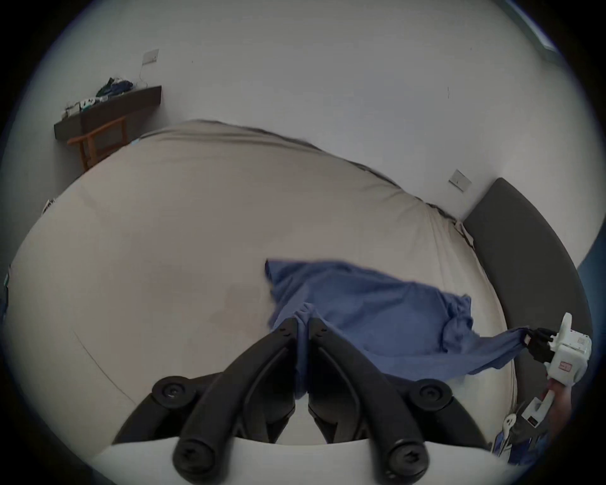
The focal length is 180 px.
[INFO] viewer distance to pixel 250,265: 0.306 m
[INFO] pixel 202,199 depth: 0.378 m
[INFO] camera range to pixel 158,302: 0.206 m
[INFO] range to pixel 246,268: 0.299 m
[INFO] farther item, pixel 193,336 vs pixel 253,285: pixel 253,285
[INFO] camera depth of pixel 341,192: 0.598 m
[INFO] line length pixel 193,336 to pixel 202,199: 0.309 m
